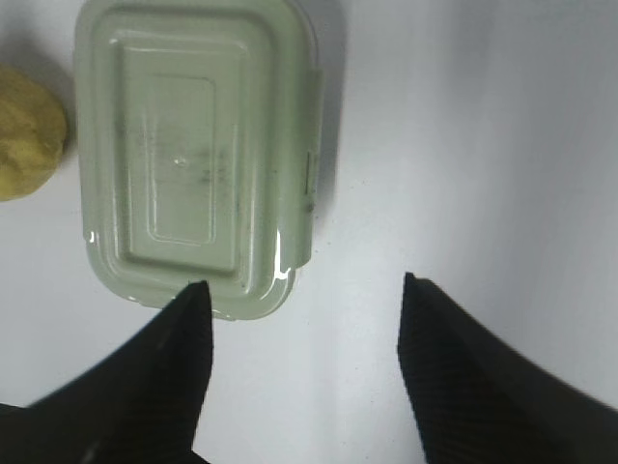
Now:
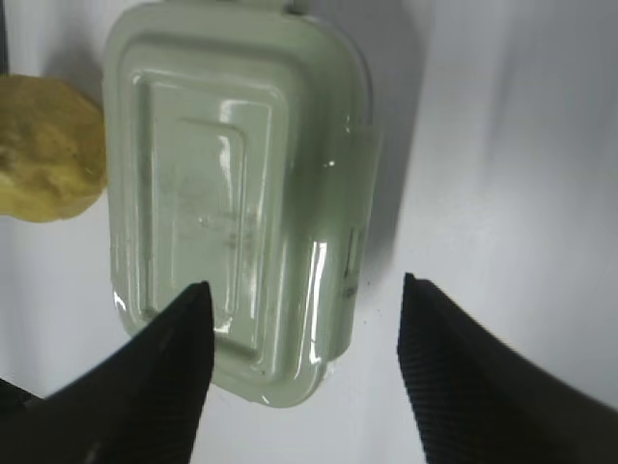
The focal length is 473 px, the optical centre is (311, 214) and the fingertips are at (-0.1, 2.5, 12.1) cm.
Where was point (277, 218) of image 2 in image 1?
[247, 151]
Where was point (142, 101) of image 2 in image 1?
[117, 63]
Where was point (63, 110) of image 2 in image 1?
[18, 89]
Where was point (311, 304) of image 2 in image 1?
[280, 222]
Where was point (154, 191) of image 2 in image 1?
[130, 144]
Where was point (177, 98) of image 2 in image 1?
[150, 57]
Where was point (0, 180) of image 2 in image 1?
out of view
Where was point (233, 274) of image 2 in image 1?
[209, 206]
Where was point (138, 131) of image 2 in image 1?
[114, 90]
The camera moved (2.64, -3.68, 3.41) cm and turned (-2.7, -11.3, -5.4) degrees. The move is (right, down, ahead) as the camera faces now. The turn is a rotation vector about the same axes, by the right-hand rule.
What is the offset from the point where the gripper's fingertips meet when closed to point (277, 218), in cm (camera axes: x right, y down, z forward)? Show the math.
In image 1: (247, 151)
Lens distortion: small
With the camera's turn undone = (247, 151) rotated by (2.7, 11.3, 5.4) degrees = (348, 127)
Shift in y = 127 − 218 = -91 px
Pixels from centre = 127 − 214 = -87 px
Depth = (focal length × move down − pixels from centre × move ahead) ÷ shift = (473 × (-3.68) − (-87) × 3.41) ÷ (-91) = (-1740.64 − (-296.67)) ÷ (-91) = -1443.97 ÷ (-91) = 15.9 cm
Right of the camera = (x − centre x) × depth ÷ focal length = (277 − 311) × 15.9 ÷ 473 = -1.1 cm
Down from the camera = (y − centre y) × depth ÷ focal length = (218 − 214) × 15.9 ÷ 473 = 0.1 cm
Offset = (right, down, depth) − fingertips = (-1.1, 0.1, 15.9) − (-0.1, 2.5, 12.1) = (-1.0, -2.4, 3.8) cm
Between the fingers? no
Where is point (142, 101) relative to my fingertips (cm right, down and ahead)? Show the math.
In image 1: (117, 63)
Lens distortion: small
With the camera's turn undone = (117, 63) rotated by (2.7, 11.3, 5.4) degrees = (232, 34)
Shift in x = 232 − 142 = 90 px
Pixels from centre = 232 − 311 = -79 px
Depth = (focal length × move right − pixels from centre × move ahead) ÷ shift = (473 × 2.64 − (-79) × 3.41) ÷ 90 = (1248.72 − (-269.39)) ÷ 90 = 1518.11 ÷ 90 = 16.9 cm
Right of the camera = (x − centre x) × depth ÷ focal length = (142 − 311) × 16.9 ÷ 473 = -6.0 cm
Down from the camera = (y − centre y) × depth ÷ focal length = (101 − 214) × 16.9 ÷ 473 = -4.0 cm
Offset = (right, down, depth) − fingertips = (-6.0, -4.0, 16.9) − (-0.1, 2.5, 12.1) = (-5.9, -6.5, 4.8) cm
Between the fingers? no
